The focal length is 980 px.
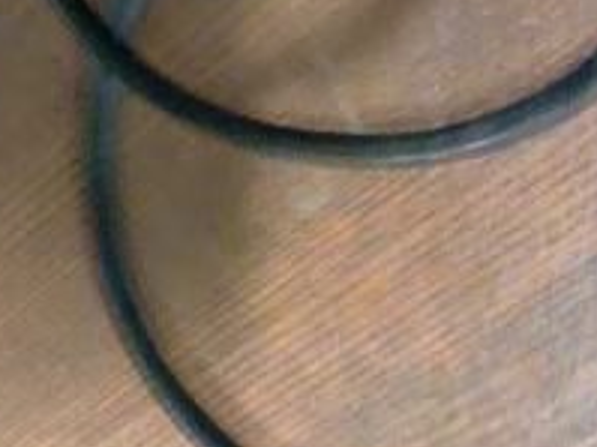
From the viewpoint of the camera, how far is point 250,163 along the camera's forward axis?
0.20 meters

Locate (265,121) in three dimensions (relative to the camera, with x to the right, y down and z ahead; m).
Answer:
(-0.007, -0.020, 0.194)

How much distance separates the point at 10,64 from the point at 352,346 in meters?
0.09

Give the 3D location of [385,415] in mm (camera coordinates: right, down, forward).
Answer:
(16, 38, 198)

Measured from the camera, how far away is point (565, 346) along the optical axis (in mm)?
190

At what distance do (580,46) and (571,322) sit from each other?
0.05 meters

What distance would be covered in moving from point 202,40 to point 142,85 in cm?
1.5

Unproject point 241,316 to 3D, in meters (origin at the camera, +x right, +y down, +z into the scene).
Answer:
(-0.012, 0.019, 0.200)

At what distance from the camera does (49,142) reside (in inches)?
7.96

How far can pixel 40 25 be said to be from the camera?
19.9 cm

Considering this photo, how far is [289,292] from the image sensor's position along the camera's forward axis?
0.649 feet

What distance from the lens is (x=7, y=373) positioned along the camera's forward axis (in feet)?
0.69

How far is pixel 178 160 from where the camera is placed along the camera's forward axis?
198 mm

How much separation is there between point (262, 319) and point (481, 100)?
2.28 inches

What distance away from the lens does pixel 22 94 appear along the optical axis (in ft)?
0.66

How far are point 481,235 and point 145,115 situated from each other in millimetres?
69

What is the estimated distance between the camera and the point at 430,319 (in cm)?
19.4

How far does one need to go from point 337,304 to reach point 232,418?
0.03 m
